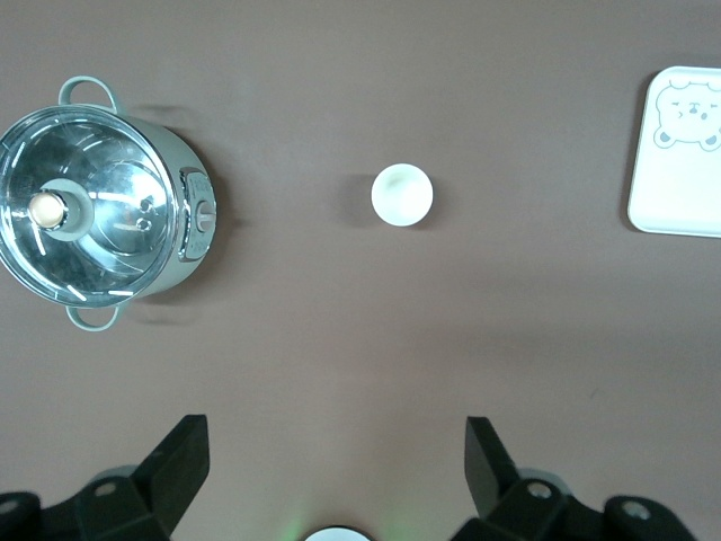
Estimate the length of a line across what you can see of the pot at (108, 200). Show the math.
Actual size ≈ 26.3 cm
Opposite edges: (19, 281), (169, 131)
Apparent size = √((169 - 19)² + (281 - 131)²) = 212 px
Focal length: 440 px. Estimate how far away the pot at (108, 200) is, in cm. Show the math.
Depth = focal length · actual size / apparent size = 440 · 26.3 / 212 = 54.6 cm
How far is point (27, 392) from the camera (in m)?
0.705
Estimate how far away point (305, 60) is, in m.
0.609
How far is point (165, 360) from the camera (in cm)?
68.6
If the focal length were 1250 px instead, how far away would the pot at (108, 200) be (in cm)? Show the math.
Depth = focal length · actual size / apparent size = 1250 · 26.3 / 212 = 155.1 cm
